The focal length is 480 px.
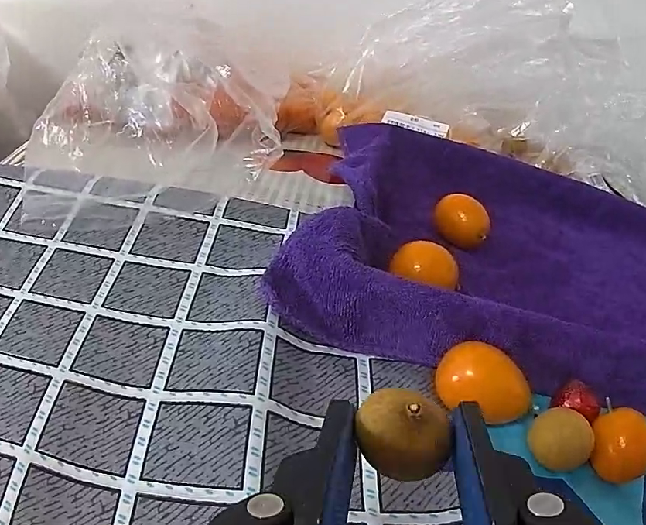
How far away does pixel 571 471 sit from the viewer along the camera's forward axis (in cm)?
16.2

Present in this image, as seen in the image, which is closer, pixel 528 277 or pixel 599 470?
pixel 599 470

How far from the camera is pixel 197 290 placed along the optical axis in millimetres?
220

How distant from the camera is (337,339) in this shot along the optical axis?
0.206 m

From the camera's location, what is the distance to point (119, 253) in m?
0.231

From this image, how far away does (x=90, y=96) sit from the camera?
11.29 inches

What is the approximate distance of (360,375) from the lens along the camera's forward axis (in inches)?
7.65

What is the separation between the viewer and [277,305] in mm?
204

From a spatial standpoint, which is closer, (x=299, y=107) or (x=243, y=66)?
(x=243, y=66)

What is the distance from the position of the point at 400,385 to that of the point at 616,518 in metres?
0.109

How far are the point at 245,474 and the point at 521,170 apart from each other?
30.6 cm

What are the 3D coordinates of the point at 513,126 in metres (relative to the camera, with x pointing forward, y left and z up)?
(0.412, -0.176, 0.132)

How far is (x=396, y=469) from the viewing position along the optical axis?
104 mm

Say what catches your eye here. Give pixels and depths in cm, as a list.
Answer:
- red fruit [575, 399]: 17.3 cm
- grey checked cloth [63, 345]: 17.8 cm
- purple towel [573, 291]: 26.6 cm
- orange fruit [482, 382]: 17.0 cm
- brown-green round fruit [405, 434]: 10.3 cm

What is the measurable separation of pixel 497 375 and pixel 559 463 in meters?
0.043

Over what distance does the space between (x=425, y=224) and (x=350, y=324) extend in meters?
0.124

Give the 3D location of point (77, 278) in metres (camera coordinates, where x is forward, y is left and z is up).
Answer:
(0.213, 0.122, -0.006)
